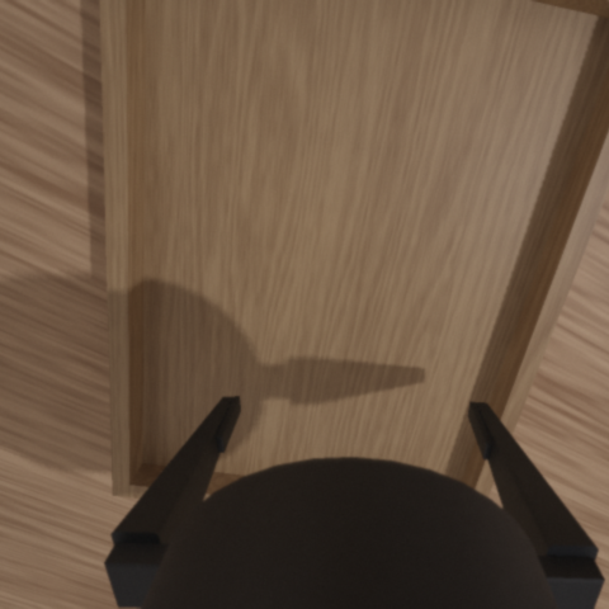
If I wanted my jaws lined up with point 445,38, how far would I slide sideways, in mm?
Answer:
Best guess: 28 millimetres right.
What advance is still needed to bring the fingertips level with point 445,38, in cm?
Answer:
About 2.7 centimetres.
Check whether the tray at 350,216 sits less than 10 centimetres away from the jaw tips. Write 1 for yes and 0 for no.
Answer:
1
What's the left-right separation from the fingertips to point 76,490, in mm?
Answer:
Approximately 132 millimetres left.
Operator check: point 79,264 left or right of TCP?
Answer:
My answer: left.
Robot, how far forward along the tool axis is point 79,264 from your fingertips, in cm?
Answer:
Point 79,264 is 2.1 centimetres ahead.
